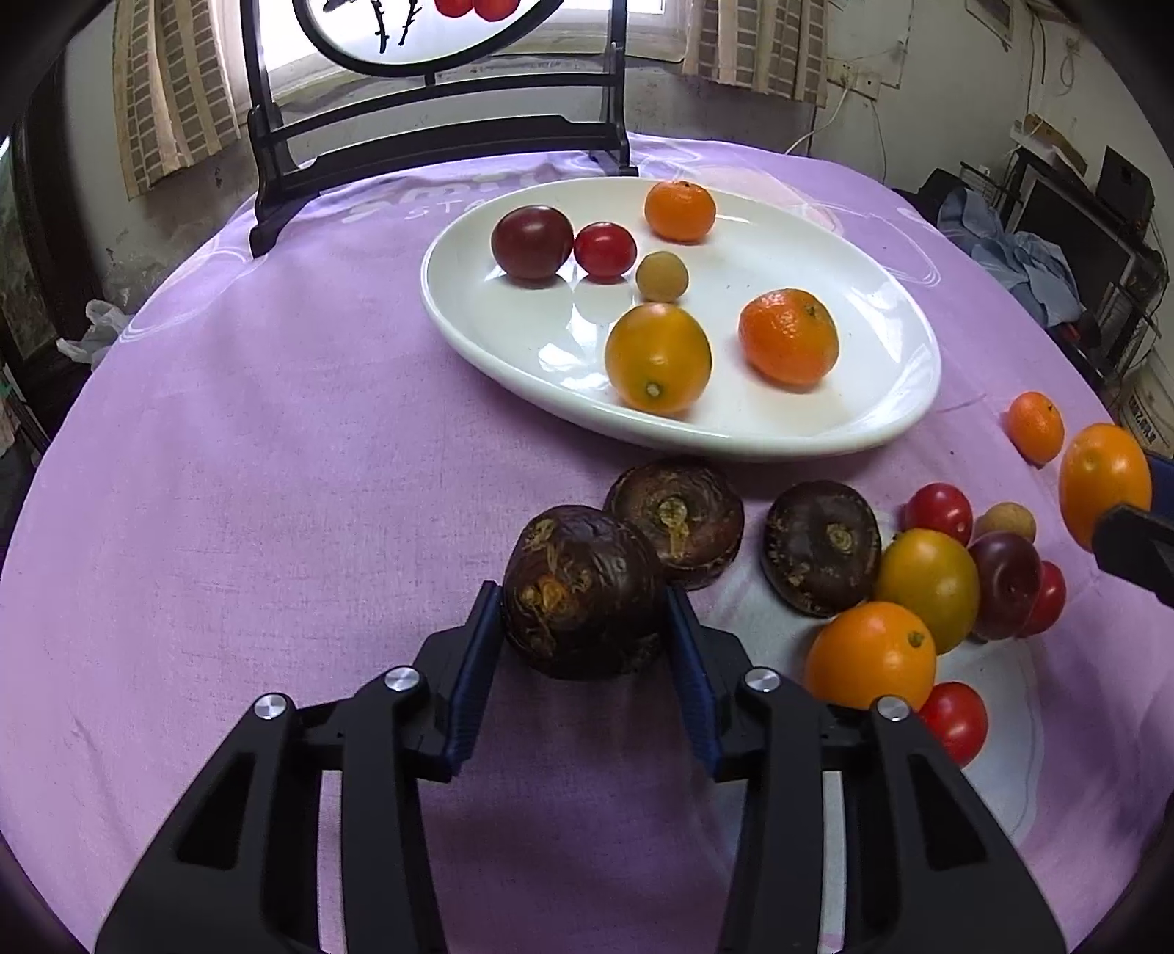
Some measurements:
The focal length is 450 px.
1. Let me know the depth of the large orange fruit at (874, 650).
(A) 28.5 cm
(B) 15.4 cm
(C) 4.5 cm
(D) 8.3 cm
(D)
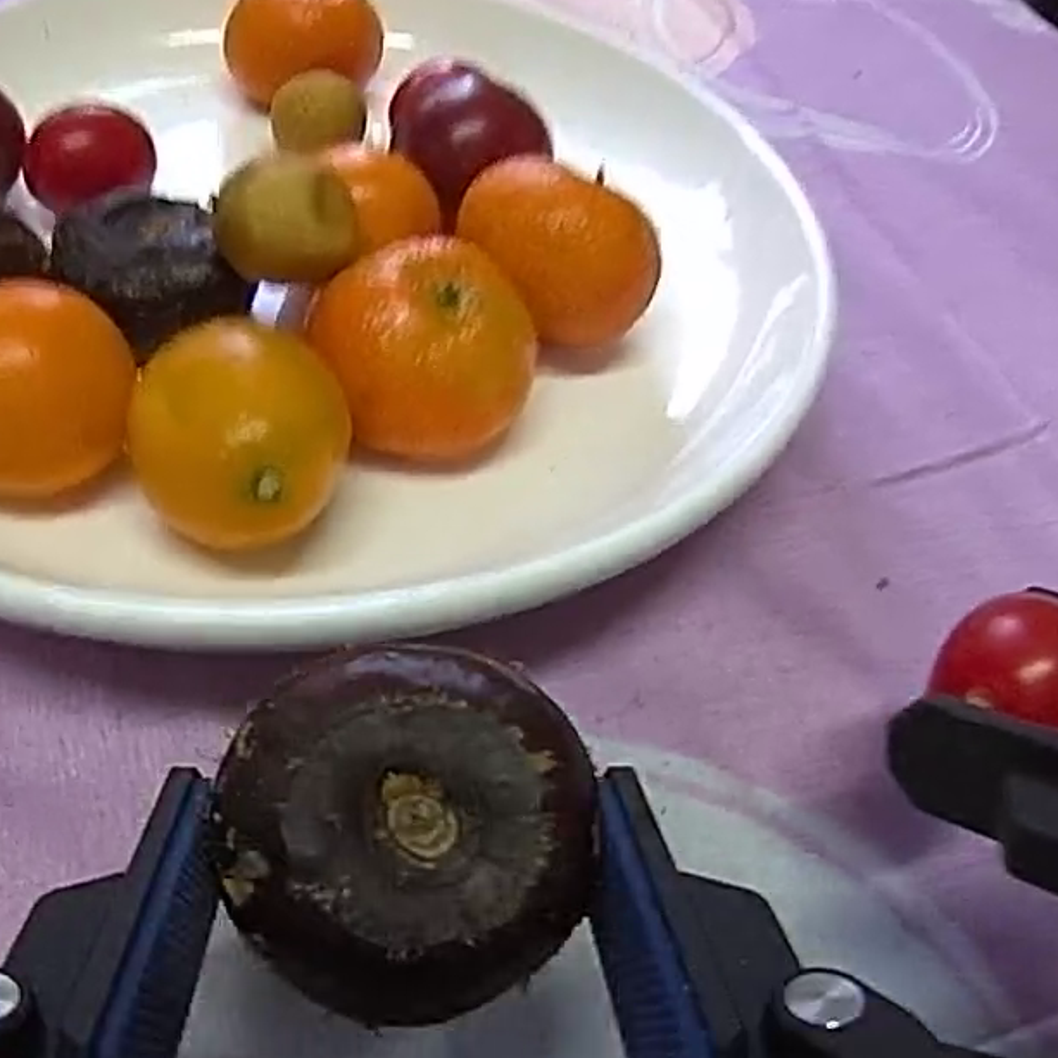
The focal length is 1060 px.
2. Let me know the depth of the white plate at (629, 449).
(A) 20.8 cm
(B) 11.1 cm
(A)
